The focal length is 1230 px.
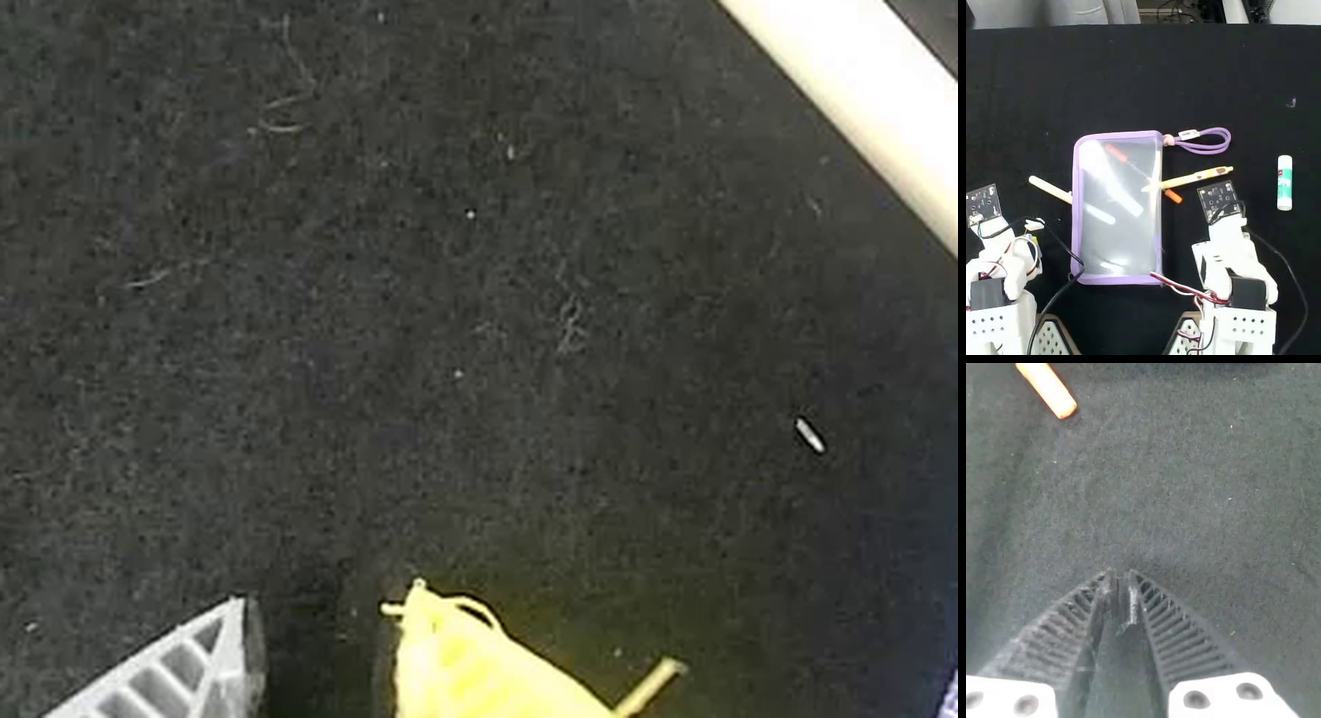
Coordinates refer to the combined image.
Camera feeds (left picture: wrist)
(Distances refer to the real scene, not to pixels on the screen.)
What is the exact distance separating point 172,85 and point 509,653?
7.0 centimetres

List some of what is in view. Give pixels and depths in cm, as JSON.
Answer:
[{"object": "white pen", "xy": [828, 30], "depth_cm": 14.2}]

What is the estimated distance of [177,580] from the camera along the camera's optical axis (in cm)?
12.8

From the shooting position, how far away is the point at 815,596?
14.2cm

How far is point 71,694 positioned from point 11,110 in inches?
2.44

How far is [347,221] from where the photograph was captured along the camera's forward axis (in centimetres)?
13.6

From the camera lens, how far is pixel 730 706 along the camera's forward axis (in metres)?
0.14

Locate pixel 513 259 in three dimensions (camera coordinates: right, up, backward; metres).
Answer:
(0.004, 0.011, -0.139)

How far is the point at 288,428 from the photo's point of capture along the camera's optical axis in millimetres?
132

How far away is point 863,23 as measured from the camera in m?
0.14

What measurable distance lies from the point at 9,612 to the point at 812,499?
89 millimetres

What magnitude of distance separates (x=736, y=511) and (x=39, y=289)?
80mm

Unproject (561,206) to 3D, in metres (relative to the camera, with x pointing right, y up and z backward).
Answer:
(0.009, 0.017, -0.141)

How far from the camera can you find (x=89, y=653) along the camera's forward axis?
12.5 cm

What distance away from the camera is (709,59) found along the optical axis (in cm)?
14.7
